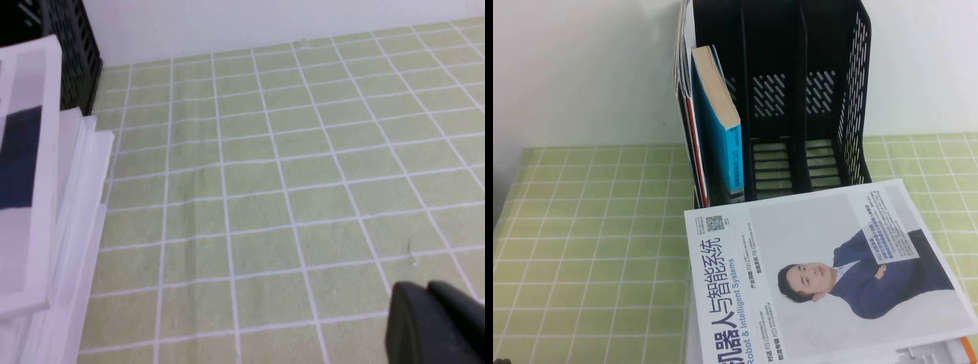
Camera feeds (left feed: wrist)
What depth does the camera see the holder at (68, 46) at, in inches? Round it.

Depth: 16 inches.

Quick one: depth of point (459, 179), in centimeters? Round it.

36 centimeters from the camera.

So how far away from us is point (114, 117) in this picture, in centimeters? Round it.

The camera is 45 centimeters from point (114, 117).

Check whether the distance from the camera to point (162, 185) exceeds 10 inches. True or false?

true

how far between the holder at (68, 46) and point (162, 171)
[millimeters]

Somewhere around 148 millimeters.

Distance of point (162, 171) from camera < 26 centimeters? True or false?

false

